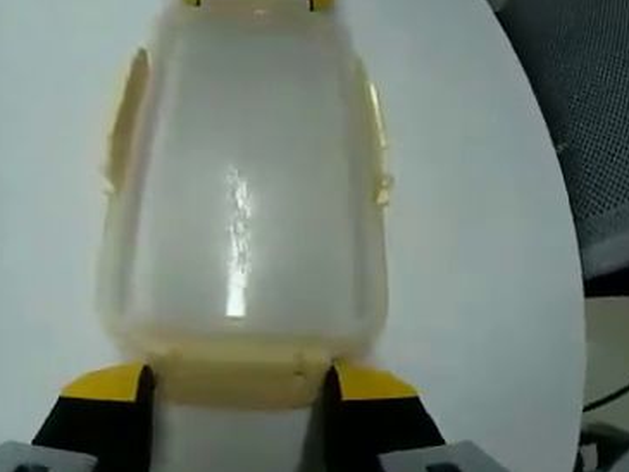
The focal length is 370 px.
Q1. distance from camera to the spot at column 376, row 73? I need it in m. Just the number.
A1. 0.182

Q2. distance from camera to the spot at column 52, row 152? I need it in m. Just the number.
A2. 0.137

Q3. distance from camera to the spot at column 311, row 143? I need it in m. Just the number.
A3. 0.151

